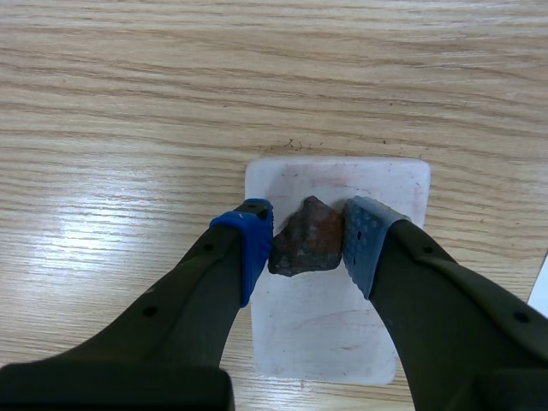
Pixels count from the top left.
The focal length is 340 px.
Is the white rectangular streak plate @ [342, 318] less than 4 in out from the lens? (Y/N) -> N
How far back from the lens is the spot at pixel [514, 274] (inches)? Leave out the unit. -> 5.1
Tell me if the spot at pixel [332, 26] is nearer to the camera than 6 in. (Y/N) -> Y
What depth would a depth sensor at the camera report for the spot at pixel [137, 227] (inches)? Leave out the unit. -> 5.6
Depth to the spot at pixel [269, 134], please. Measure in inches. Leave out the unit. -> 4.7
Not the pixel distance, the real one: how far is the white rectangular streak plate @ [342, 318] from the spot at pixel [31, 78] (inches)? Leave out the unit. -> 5.8
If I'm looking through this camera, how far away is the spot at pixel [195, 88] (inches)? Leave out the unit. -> 4.6
